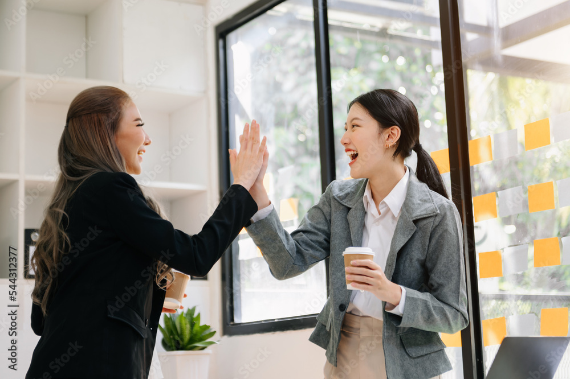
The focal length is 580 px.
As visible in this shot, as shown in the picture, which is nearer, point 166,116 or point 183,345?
point 183,345

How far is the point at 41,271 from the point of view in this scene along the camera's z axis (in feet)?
4.91

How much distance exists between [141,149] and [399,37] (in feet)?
4.77

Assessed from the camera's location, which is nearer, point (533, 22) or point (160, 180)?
point (533, 22)

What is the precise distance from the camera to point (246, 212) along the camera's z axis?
160cm

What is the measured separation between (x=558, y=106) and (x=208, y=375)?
2.72 metres

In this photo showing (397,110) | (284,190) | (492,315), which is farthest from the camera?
(284,190)

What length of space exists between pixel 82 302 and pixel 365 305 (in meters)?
0.78

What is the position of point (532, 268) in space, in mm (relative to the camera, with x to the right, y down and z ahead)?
(904, 289, 2125)

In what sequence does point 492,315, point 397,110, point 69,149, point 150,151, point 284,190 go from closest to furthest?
point 69,149 → point 397,110 → point 492,315 → point 284,190 → point 150,151

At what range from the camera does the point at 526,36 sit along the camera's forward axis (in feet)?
7.27

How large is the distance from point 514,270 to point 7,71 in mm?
2861

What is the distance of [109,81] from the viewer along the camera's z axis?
367cm

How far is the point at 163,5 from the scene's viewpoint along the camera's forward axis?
3.96m

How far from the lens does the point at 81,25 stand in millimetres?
4027

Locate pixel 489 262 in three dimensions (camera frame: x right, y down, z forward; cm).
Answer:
(80, 29, 226)

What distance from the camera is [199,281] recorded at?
12.5 feet

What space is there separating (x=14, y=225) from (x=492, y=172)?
2508 millimetres

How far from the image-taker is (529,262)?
7.01ft

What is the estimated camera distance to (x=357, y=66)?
9.71 ft

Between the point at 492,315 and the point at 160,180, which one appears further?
the point at 160,180

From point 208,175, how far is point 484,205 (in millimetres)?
2105

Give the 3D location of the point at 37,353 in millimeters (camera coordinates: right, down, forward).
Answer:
(-584, 386, 1369)
